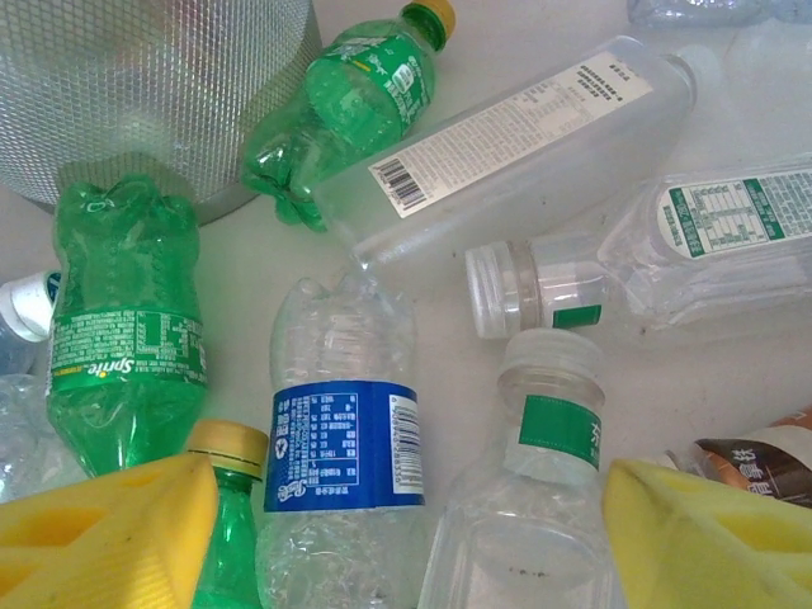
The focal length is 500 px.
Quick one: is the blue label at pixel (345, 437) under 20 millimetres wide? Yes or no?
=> No.
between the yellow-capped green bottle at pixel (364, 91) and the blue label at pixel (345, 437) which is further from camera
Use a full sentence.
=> For the yellow-capped green bottle at pixel (364, 91) versus the blue label at pixel (345, 437), the deeper object is the yellow-capped green bottle.
